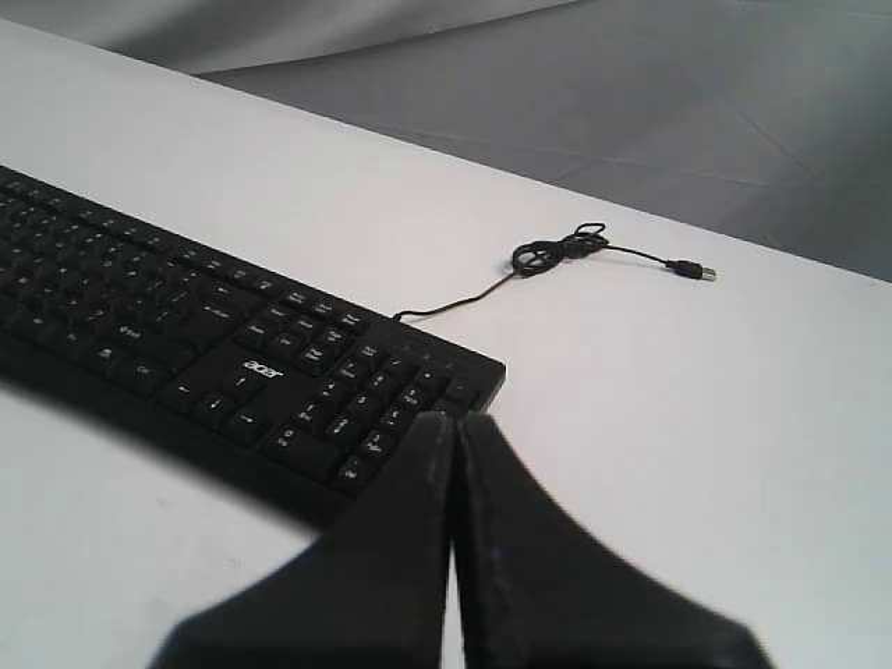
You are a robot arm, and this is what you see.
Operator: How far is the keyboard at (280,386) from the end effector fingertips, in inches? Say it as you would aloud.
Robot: Ten inches.
